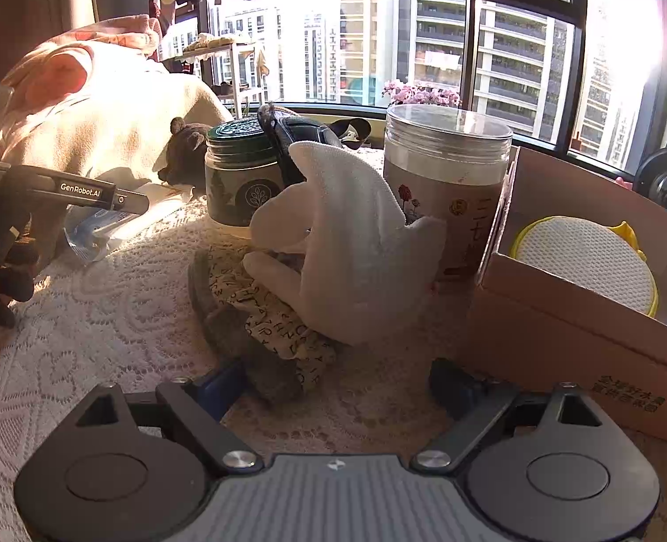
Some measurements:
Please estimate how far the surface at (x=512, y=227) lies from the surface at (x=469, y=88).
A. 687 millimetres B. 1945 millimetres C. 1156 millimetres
B.
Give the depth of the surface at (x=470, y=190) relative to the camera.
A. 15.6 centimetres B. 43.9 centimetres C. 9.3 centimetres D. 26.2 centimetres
A.
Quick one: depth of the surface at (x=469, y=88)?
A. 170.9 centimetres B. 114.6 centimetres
A.
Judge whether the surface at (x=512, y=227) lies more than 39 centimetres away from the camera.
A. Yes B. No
B.
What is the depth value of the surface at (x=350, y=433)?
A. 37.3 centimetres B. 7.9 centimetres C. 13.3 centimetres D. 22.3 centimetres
C.
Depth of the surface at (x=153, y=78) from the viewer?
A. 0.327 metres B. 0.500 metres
A.
